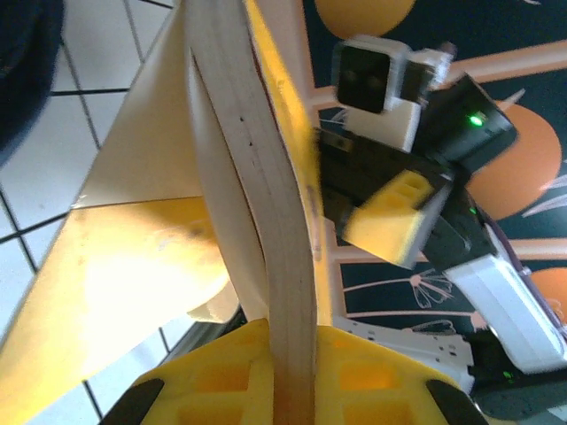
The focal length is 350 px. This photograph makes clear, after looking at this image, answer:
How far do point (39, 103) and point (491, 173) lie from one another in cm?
66.0

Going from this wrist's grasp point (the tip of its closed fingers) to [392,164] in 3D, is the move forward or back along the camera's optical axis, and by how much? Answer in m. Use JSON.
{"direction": "forward", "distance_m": 0.147}

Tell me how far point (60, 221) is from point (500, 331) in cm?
45.3

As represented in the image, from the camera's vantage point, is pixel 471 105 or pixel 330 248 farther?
pixel 330 248

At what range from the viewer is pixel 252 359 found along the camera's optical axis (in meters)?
0.071

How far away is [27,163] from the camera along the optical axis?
27.5 cm

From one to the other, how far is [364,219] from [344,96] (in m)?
0.106

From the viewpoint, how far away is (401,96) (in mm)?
232

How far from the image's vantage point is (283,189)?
6.4 cm

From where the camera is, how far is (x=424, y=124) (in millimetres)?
293

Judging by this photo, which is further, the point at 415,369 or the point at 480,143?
the point at 480,143

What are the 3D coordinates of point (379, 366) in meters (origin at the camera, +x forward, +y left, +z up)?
(0.071, -0.020, -0.031)

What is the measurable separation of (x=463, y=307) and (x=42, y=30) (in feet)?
2.541

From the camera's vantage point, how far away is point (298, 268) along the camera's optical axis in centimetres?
6.6

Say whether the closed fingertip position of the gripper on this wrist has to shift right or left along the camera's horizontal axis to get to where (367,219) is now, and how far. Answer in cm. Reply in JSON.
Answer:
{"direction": "right", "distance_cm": 4.3}

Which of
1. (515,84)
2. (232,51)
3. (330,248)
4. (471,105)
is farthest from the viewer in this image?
(330,248)

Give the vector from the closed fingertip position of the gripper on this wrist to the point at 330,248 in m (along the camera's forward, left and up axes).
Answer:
(0.724, -0.112, -0.044)

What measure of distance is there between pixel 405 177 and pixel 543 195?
54.2 cm

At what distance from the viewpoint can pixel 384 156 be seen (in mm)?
244

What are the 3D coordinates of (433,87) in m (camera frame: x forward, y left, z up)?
(0.232, -0.101, 0.085)

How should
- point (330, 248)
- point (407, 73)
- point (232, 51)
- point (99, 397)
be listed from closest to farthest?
point (232, 51), point (407, 73), point (99, 397), point (330, 248)

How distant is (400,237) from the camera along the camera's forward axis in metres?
0.188

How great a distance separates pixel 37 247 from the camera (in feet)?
0.914

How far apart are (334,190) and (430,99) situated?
11.9 centimetres

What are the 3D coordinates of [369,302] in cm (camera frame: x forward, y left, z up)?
(80.5, -20.2, -20.2)

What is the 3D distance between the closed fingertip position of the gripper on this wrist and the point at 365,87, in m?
0.191

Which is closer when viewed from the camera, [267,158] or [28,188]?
[267,158]
